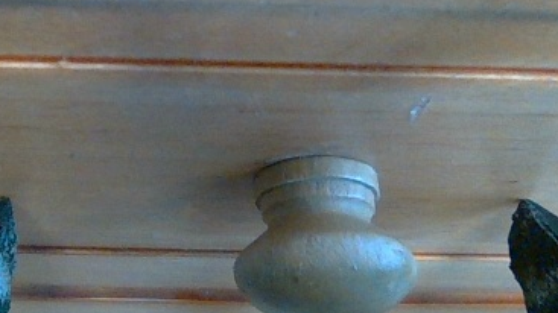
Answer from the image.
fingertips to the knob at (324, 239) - 0.025 metres
